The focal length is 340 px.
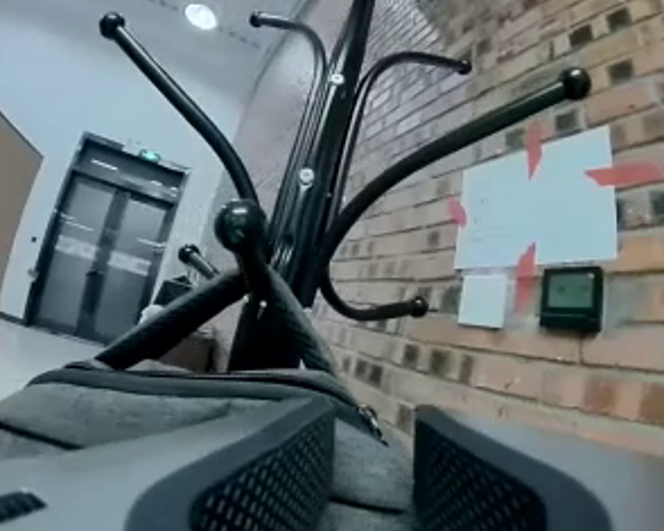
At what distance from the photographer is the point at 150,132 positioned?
457.1 centimetres

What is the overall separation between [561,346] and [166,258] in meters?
4.90

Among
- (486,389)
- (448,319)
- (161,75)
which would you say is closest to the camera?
(161,75)

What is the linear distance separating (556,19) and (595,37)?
12.0 centimetres

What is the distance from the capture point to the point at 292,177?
0.841ft

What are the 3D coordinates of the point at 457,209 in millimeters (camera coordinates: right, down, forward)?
(249, -112, 643)

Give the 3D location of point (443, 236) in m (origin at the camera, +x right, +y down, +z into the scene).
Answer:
(0.225, -0.058, 0.662)

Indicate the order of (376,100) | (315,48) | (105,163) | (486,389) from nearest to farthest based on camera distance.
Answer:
(315,48), (486,389), (376,100), (105,163)

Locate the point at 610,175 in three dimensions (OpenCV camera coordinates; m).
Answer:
(0.392, -0.123, 0.376)

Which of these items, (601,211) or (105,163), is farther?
(105,163)

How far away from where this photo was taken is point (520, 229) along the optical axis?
50.2cm

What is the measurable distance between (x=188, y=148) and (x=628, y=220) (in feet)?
17.40

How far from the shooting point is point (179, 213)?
4.65 m

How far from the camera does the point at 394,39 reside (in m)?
1.11

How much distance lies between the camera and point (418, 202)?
0.76 meters

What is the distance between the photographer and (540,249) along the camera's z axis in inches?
18.21

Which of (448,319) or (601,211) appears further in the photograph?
(448,319)

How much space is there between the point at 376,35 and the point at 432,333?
1290mm

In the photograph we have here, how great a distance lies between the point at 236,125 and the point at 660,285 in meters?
5.34

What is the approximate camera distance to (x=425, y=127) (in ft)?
2.63

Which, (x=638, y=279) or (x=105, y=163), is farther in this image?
(x=105, y=163)

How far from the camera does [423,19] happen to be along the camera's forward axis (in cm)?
94.9

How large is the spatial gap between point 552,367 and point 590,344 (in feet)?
0.21
